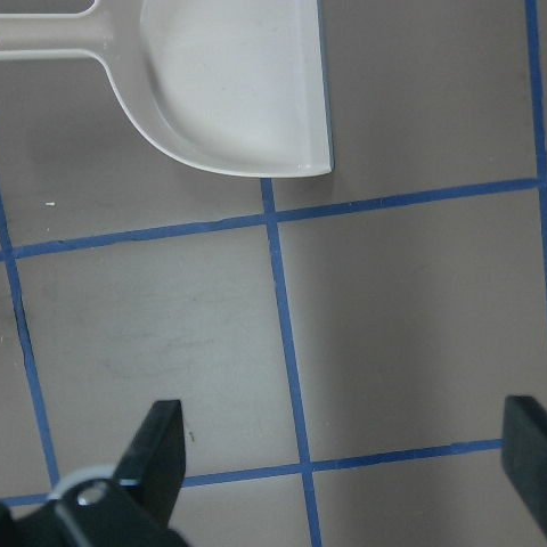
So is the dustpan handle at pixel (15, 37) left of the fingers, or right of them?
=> left
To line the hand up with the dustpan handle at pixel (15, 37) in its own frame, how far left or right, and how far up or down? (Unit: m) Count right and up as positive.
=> [-0.228, 0.159]
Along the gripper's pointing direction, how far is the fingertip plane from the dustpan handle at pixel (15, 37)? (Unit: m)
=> 0.260
